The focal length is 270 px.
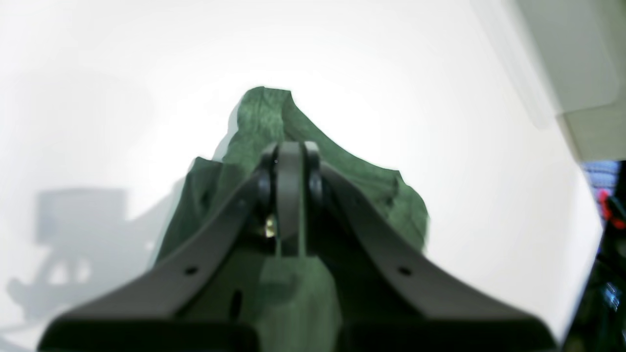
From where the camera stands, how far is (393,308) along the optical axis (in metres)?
0.054

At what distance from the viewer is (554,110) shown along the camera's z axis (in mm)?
411

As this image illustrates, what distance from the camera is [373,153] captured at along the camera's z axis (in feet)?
0.821

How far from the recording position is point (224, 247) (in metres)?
0.066

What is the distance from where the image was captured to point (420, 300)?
5.0 centimetres

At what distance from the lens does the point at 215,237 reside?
6.9 cm

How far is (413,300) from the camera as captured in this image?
5.0 centimetres

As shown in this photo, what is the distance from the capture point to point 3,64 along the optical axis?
0.139 meters

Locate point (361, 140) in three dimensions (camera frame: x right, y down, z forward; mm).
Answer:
(46, -33, 246)

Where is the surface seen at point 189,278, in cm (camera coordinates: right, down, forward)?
(-2.5, 2.1, 5.5)

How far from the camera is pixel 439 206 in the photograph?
28.6cm

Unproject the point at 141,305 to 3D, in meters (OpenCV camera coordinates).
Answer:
(-0.030, 0.023, 0.047)
